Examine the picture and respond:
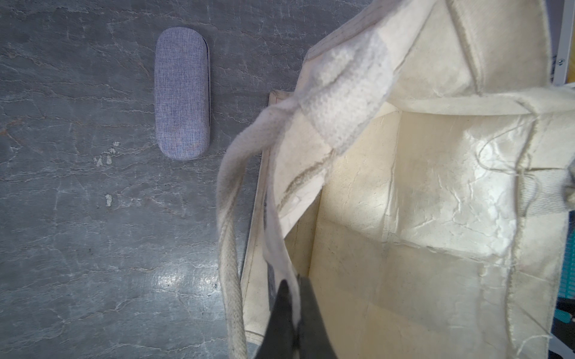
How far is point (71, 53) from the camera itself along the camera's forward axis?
24.7 cm

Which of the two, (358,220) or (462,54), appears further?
(358,220)

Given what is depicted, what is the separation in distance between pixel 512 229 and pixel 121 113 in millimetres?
452

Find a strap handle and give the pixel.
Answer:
[230, 217]

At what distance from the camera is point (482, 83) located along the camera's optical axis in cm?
11.0

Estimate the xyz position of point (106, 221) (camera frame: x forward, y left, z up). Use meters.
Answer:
(0.258, 0.236, -0.054)

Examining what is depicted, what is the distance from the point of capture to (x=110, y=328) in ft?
0.85

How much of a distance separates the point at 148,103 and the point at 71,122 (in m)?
0.09

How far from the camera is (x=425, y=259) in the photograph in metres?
0.24

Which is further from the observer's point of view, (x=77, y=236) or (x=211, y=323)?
(x=211, y=323)

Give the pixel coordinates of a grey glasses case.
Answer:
(182, 93)

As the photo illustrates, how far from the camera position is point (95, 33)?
0.833 feet

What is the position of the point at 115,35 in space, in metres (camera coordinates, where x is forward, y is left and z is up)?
(0.260, 0.227, 0.172)

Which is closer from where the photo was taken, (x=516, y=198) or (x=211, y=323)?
(x=516, y=198)

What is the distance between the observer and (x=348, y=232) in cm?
31.1

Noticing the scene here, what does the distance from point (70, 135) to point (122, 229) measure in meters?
0.12

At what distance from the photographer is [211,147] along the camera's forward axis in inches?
11.66

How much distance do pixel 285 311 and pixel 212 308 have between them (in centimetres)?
28.7

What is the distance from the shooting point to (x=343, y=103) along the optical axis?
71mm
